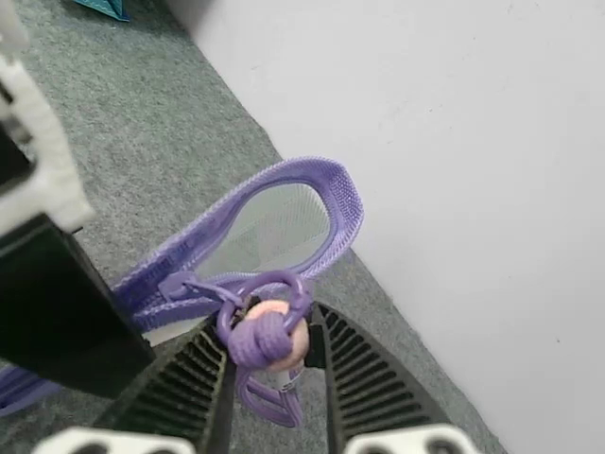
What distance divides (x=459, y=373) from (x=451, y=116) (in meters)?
0.29

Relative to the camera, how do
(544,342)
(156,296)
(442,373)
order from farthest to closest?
(442,373) > (544,342) > (156,296)

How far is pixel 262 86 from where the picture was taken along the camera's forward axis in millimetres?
560

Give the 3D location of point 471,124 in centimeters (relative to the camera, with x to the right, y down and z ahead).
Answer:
(16.0, -10.4, 43.0)

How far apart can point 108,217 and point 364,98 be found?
0.30m

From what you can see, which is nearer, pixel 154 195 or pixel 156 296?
pixel 156 296

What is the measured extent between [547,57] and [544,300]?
23.2cm

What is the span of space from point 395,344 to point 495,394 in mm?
126

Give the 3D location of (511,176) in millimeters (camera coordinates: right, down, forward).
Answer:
(196, -50, 420)

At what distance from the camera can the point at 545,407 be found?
1.495 feet

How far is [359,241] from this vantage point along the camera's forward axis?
0.53m

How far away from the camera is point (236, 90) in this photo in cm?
58.2

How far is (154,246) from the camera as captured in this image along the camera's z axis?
36.8cm

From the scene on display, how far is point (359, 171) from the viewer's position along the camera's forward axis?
510 millimetres

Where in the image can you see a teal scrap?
[100,8]

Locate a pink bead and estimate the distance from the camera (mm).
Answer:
[299,342], 115 mm

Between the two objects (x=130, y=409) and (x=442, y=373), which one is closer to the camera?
(x=130, y=409)

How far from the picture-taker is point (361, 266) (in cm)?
52.8

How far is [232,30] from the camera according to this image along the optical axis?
568 mm

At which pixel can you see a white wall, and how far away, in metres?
[455,142], 0.443 metres
